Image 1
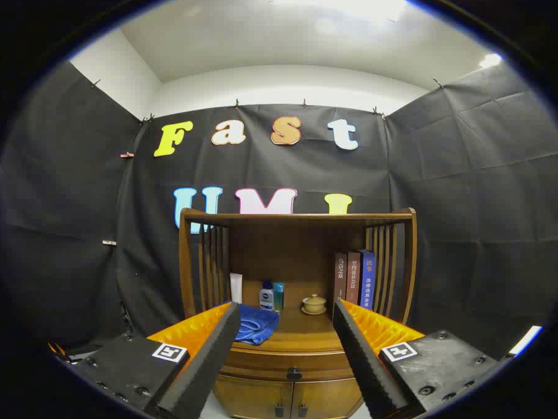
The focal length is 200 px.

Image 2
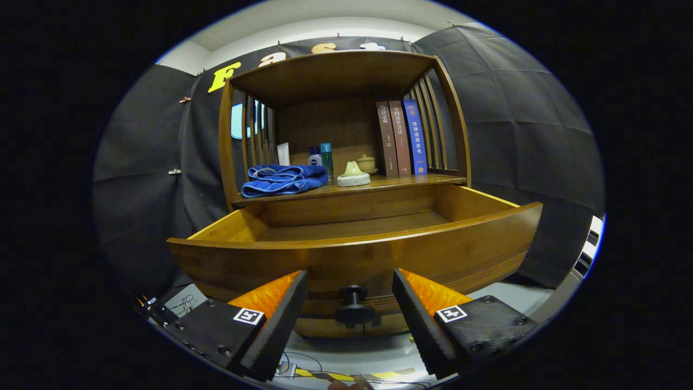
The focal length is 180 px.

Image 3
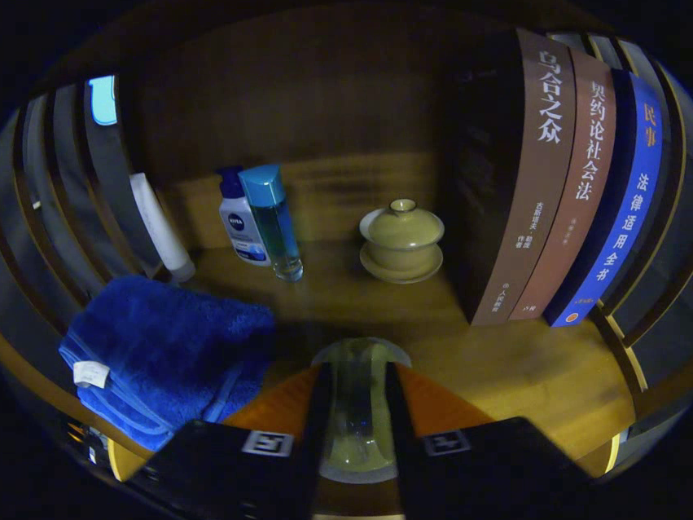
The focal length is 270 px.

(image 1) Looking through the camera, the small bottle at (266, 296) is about 0.671 m away.
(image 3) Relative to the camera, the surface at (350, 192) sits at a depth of 0.304 m.
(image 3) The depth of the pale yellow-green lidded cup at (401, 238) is 0.232 m.
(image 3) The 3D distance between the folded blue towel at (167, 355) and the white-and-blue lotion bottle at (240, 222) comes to 0.175 m.
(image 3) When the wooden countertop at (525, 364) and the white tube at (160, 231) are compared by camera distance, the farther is the white tube.
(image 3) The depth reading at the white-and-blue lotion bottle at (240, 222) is 0.268 m.
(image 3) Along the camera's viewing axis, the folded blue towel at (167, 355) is 0.144 m out.
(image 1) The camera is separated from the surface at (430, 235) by 0.842 m.
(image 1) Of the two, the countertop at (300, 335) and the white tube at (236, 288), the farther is the white tube.
